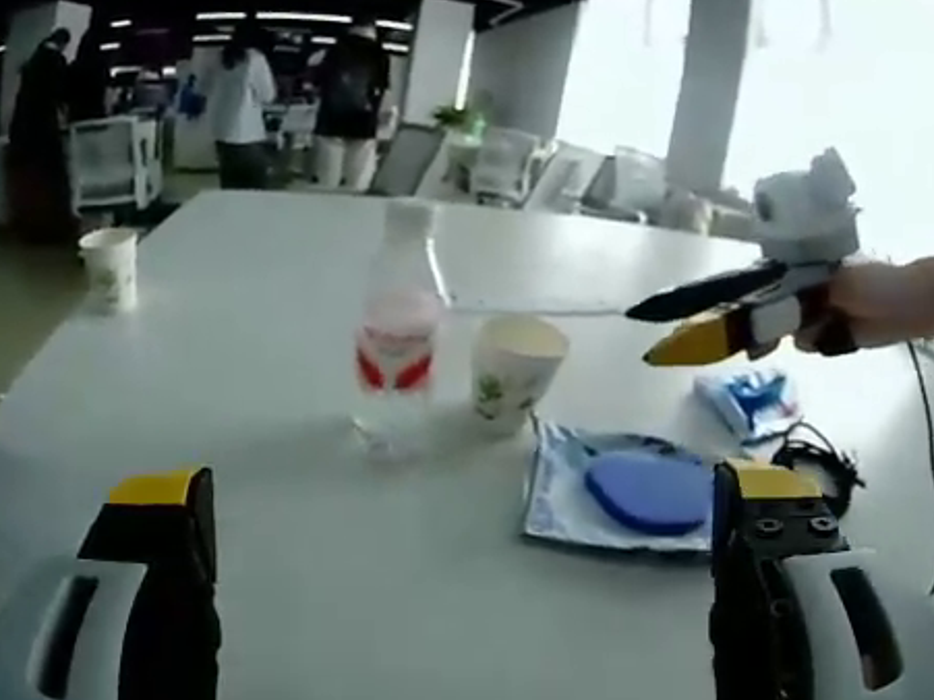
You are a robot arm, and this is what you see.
[request] Measured from the camera's view, what's the offset of the bottle at column 404, row 303 from the paper cup at column 520, row 353 in left/right, up/down and forward/back?
[reply] 0.079 meters to the left, 0.041 meters up and 0.077 meters back.
[request] Does the paper cup come in narrower than 0.03 meters?
[reply] No.
[request] Is the bottle narrow enough for fingers limited to a 0.021 meters opening?
[reply] No.
